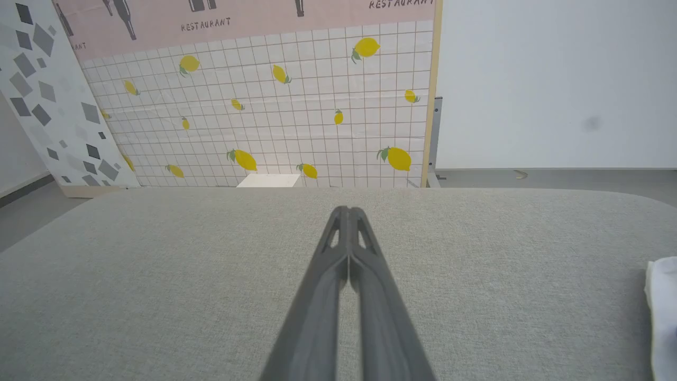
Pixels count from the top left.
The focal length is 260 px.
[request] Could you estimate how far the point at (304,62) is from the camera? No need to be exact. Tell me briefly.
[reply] About 0.82 m from the camera.
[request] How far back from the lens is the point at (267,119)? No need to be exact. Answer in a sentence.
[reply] It's about 0.94 m away.
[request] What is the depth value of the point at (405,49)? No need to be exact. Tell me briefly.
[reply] Approximately 0.76 m.
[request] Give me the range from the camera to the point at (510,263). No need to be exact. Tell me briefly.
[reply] Looks like 0.27 m.
